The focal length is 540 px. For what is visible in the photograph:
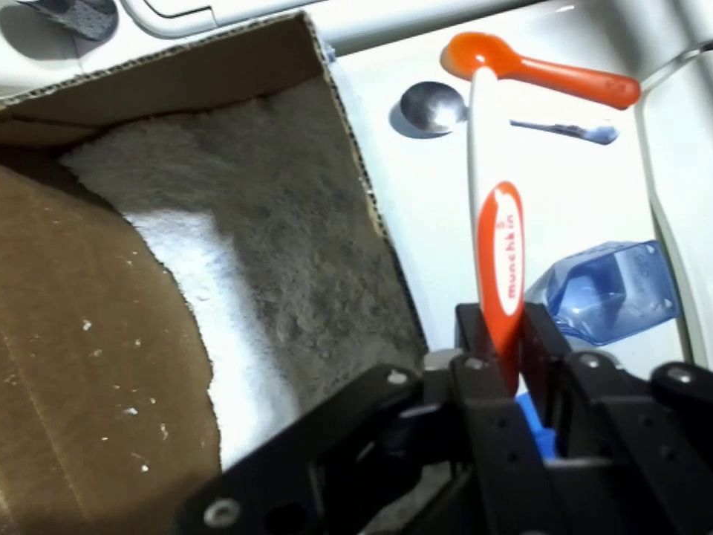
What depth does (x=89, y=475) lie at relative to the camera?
252mm

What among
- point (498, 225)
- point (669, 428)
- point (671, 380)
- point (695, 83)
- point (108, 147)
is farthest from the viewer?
point (695, 83)

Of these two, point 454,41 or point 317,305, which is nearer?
point 317,305

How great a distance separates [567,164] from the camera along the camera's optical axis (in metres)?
0.442

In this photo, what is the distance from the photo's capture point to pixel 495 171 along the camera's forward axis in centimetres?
15.0

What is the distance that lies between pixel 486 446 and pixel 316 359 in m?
0.313

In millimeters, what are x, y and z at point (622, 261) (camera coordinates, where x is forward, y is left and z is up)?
(400, -203, 5)

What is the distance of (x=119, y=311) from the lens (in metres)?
0.305

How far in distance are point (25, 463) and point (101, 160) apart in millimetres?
151

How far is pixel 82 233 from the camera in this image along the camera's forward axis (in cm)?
29.3

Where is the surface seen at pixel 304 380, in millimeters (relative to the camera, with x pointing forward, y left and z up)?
(396, 37, -82)

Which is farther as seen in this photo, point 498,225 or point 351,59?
point 351,59

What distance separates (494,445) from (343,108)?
0.146 metres

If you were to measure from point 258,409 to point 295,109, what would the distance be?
207 millimetres

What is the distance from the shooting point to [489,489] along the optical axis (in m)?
0.077

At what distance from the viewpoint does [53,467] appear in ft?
0.764

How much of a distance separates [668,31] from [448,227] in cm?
25.4

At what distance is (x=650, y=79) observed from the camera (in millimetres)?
445

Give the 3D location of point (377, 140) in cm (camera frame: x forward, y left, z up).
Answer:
(45.1, -1.8, 10.5)

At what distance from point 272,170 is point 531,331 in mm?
247

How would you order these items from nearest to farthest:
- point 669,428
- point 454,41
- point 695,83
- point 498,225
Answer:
1. point 669,428
2. point 498,225
3. point 454,41
4. point 695,83

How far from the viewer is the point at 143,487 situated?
0.286 m

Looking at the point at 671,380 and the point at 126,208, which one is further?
the point at 126,208
